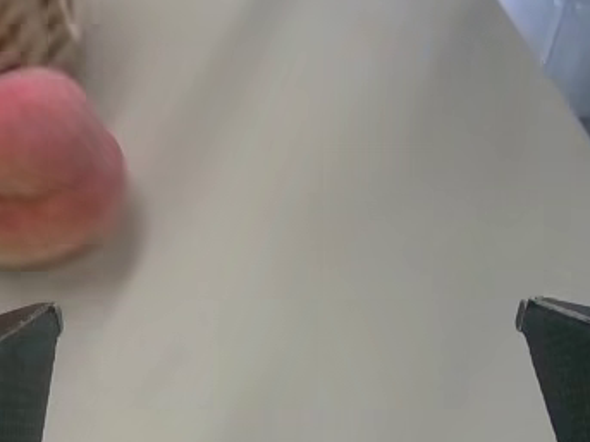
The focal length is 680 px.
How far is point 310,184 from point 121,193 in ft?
0.23

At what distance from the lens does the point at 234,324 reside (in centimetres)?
20.8

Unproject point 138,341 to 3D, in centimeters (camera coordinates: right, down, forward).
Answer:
(-4.8, 3.7, 20.3)

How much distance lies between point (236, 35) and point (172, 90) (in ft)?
0.14

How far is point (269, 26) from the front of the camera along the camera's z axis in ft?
1.01

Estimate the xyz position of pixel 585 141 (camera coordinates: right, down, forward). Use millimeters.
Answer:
(106, -29, 266)

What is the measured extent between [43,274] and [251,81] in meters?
0.12

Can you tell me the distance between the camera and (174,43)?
300 millimetres

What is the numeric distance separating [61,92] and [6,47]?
45 mm

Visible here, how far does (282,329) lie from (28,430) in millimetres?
131

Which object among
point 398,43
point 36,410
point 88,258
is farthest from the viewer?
point 398,43

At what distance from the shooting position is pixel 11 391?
0.08 metres

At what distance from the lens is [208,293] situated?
215 millimetres

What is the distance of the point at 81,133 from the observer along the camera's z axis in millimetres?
197

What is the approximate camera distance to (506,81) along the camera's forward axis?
28.7 centimetres

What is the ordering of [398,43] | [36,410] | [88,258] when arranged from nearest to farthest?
[36,410] < [88,258] < [398,43]

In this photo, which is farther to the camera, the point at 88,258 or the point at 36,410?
the point at 88,258

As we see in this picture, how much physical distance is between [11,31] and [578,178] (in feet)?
0.67

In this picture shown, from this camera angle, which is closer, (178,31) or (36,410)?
(36,410)

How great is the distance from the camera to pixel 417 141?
263 millimetres

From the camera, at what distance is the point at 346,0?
32.2 cm

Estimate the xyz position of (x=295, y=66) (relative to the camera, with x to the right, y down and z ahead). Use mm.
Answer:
(-1, -64, 291)

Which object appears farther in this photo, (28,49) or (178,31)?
(178,31)
